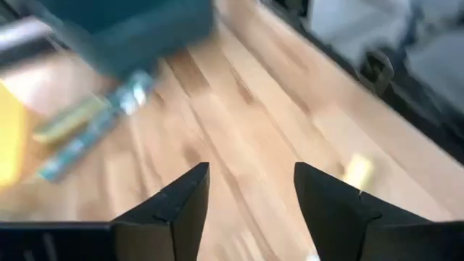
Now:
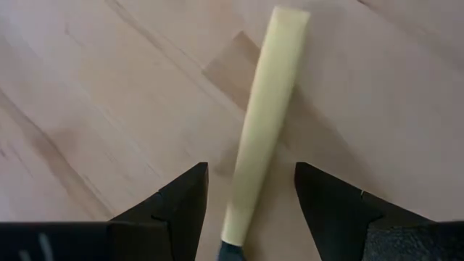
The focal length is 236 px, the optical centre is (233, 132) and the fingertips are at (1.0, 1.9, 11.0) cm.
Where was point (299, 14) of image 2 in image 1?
[367, 161]
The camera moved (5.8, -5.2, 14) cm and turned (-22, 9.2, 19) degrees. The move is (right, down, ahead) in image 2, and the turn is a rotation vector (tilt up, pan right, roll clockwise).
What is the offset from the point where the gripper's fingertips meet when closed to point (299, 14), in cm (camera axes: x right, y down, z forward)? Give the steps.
Match in image 1: (367, 161)
Lens distortion: small, but the parallax is too slight for a reliable depth
Depth ≈ 11.0 cm
Right of the camera = (x - centre x) · depth / focal length = (299 - 233) · 11.0 / 236 = 3.1 cm
Down from the camera = (y - centre y) · depth / focal length = (14 - 132) · 11.0 / 236 = -5.5 cm
Offset = (right, down, depth) - fingertips = (3.1, -5.5, 11.0) - (1.0, 1.9, 11.0) = (2.1, -7.4, 0.0) cm
Would closing now pinch that exact spot? no
